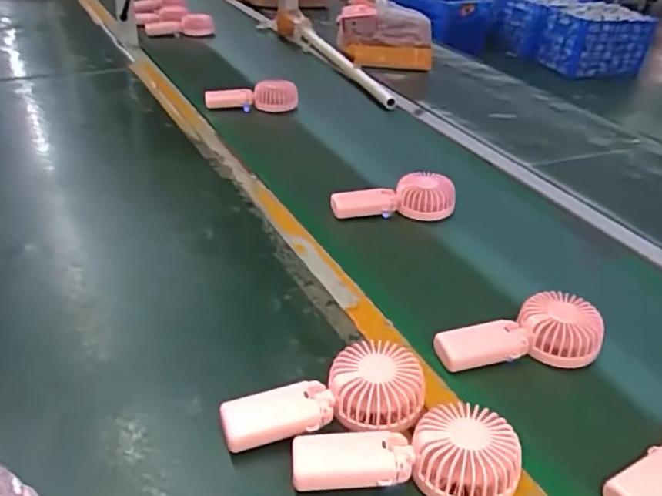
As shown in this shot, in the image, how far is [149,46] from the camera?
4.876 feet

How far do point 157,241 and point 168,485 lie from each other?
352 millimetres

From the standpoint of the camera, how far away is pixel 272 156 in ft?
3.502

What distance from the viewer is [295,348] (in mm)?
623

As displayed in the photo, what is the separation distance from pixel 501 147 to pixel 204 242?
64.3 centimetres

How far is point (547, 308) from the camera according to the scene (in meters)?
0.655

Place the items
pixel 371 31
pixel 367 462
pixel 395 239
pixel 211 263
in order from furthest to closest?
pixel 371 31, pixel 395 239, pixel 211 263, pixel 367 462

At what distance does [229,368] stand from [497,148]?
2.442ft

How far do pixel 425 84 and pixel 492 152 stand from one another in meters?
0.368

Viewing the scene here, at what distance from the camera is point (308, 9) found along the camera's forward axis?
6.062 ft

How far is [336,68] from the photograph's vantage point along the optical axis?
4.606ft

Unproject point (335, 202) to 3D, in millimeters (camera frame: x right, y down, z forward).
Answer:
(6, -64, 857)

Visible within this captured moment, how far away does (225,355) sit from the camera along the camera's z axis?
0.609 metres

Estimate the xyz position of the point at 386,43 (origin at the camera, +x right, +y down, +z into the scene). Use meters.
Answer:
(0.133, -0.486, 1.427)

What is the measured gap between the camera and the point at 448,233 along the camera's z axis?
0.869 m

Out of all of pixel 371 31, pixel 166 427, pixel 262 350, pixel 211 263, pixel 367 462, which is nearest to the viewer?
pixel 367 462

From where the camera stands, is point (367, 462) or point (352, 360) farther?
point (352, 360)

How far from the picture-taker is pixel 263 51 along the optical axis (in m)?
1.652

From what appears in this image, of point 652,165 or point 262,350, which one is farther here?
point 652,165

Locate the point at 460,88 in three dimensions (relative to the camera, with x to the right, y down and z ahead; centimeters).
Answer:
(29.9, -36.8, 138.5)

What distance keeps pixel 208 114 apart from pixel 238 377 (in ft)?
2.248

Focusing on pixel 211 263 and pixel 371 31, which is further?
pixel 371 31

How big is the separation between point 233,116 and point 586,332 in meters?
0.774
